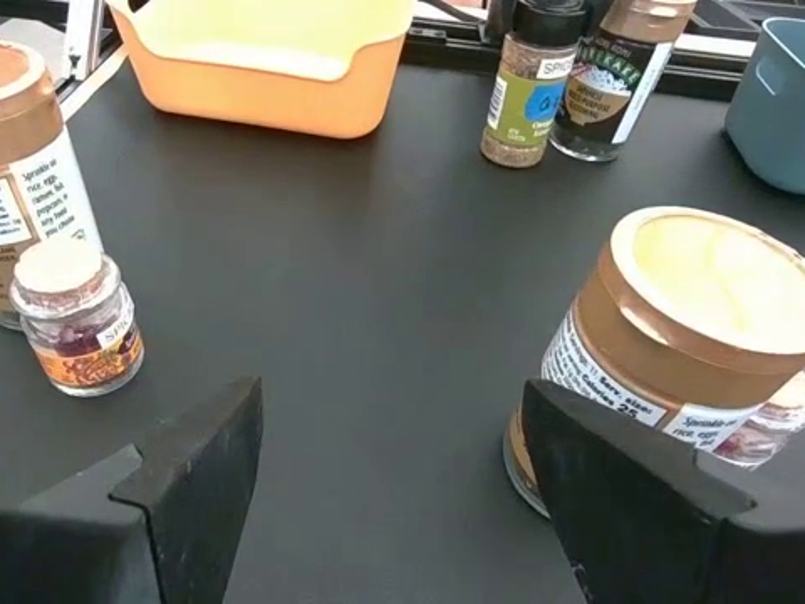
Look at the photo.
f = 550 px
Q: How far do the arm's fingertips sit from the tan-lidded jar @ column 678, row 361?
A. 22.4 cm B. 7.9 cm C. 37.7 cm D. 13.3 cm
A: B.
